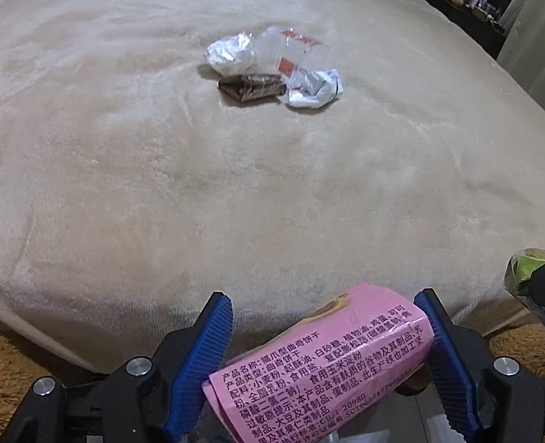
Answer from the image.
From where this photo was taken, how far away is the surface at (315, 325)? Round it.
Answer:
Roughly 9 cm.
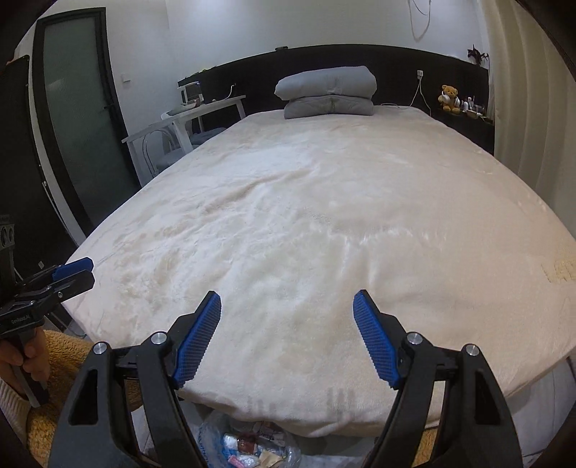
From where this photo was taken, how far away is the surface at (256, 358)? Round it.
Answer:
Roughly 22 cm.
